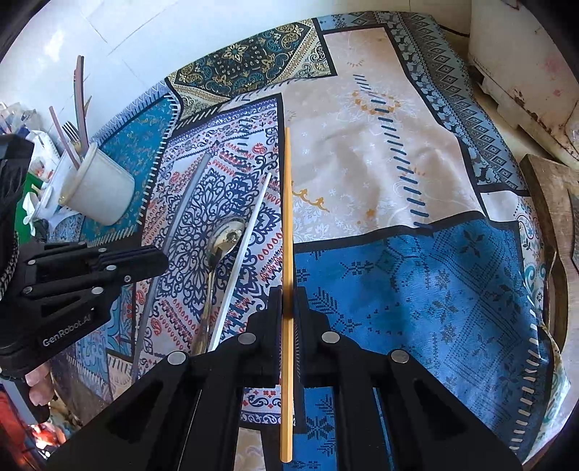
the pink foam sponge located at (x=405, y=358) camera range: No pink foam sponge in this image
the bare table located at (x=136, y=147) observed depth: Not in the image
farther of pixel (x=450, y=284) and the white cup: The white cup
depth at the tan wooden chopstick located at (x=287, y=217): 139mm
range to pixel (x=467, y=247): 115mm
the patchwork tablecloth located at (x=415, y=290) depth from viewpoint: 123mm
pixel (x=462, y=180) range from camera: 133mm
